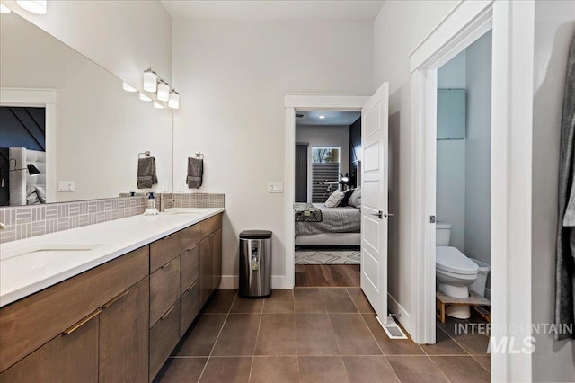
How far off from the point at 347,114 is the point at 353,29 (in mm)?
3219

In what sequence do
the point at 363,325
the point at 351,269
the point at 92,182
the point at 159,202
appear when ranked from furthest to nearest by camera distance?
the point at 351,269 → the point at 159,202 → the point at 363,325 → the point at 92,182

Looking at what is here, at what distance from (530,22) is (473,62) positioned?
2.03 m

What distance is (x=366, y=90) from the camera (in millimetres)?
3217

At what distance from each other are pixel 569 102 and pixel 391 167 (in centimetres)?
158

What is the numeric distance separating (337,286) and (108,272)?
103 inches

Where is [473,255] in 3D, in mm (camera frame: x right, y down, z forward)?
(1911, 658, 2908)

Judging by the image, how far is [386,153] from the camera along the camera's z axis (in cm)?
233

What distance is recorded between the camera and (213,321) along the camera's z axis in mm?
2414

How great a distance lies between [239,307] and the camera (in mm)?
2695

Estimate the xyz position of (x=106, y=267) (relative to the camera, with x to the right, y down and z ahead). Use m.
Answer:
(-0.71, 0.30, 1.12)

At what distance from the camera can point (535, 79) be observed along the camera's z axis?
47.0 inches

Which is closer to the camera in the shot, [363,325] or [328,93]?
[363,325]

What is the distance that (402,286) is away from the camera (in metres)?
2.43

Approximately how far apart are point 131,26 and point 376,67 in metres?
2.41

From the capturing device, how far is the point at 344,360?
1886 millimetres

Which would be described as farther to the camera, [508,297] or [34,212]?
[34,212]

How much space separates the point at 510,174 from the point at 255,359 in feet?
5.92

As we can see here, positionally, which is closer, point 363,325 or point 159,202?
point 363,325

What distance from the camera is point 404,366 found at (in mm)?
1840

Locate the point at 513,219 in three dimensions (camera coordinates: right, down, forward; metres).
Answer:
(0.98, 0.12, 1.24)

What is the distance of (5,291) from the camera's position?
2.36 feet

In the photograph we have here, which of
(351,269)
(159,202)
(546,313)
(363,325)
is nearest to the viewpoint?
(546,313)
